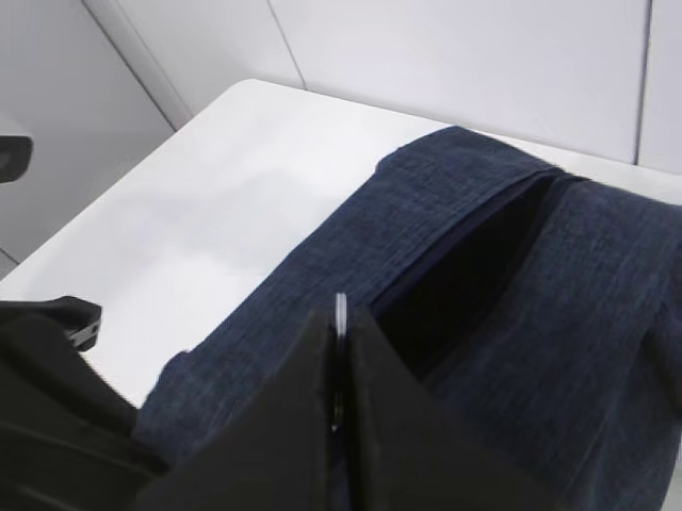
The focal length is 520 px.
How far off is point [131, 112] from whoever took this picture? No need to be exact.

100 cm.

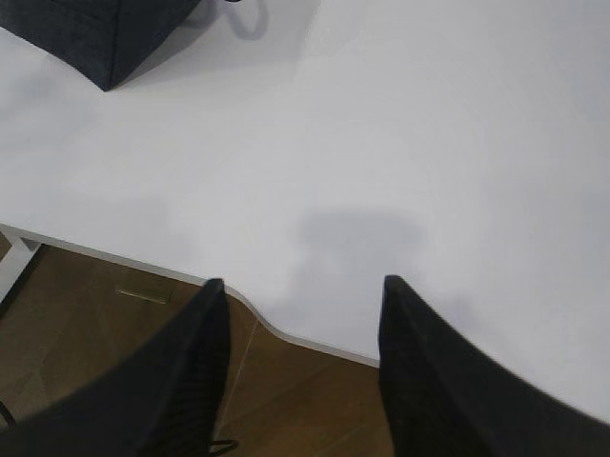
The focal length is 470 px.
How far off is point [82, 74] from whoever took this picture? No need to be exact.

50 cm.

